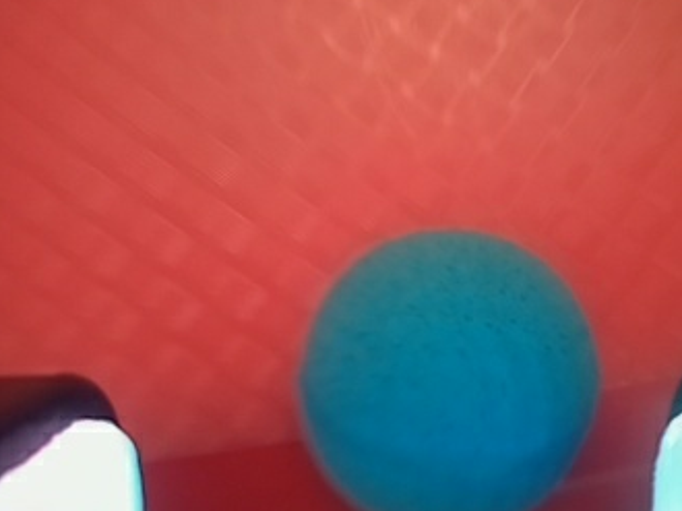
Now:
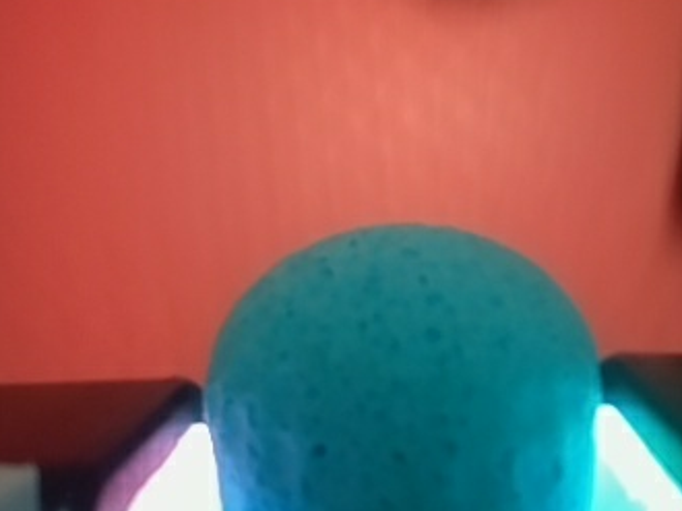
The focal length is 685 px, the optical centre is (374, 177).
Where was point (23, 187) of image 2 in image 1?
out of view
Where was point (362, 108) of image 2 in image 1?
out of view
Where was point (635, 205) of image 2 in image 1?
out of view
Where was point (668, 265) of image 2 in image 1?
out of view
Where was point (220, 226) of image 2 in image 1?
out of view
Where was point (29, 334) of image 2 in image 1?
out of view
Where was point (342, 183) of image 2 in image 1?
out of view
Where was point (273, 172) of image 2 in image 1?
out of view
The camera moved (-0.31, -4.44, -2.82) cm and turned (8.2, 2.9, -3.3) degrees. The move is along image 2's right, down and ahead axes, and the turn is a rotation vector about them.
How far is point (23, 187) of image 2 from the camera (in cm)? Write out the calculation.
Same point in image 1: out of view, so can't triangulate
Estimated depth ≈ 15.5 cm
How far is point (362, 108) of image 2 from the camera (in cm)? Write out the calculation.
Same point in image 1: out of view, so can't triangulate
Estimated depth ≈ 16.0 cm
